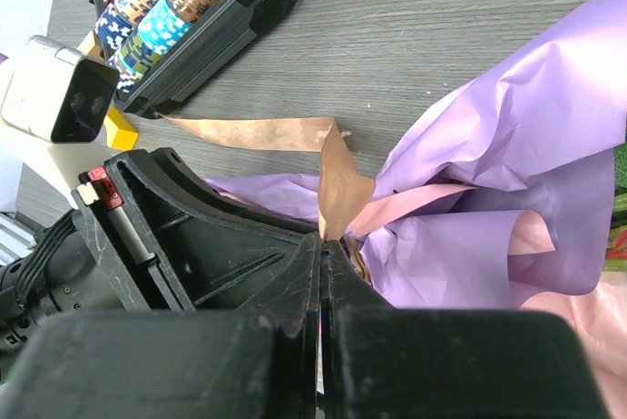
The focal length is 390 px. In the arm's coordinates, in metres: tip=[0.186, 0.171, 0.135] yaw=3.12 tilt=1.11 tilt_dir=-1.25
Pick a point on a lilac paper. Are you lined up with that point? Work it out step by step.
Lilac paper: pixel (518, 136)
Where the gripper would land if it went straight down: (387, 248)
Gap right in the picture ≈ 0.065 m
Gap up in the picture ≈ 0.043 m
Picture right, in the arm's axes = (cos(yaw), sin(yaw)) = (cos(3.12), sin(3.12)) = (-1.000, 0.022)
Picture up, in the arm's axes = (-sin(yaw), cos(yaw)) = (-0.022, -1.000)
Move = gap right · picture right + gap up · picture up = 0.065 · (-1.000, 0.022) + 0.043 · (-0.022, -1.000) = (-0.066, -0.042) m
Goal = tip + move = (0.186, 0.171) + (-0.066, -0.042) = (0.120, 0.129) m
Distance to move = √((-0.066)² + (-0.042)²) = 0.078 m
Lined up (within 0.02 m)? 0.078 ≥ 0.02, so no
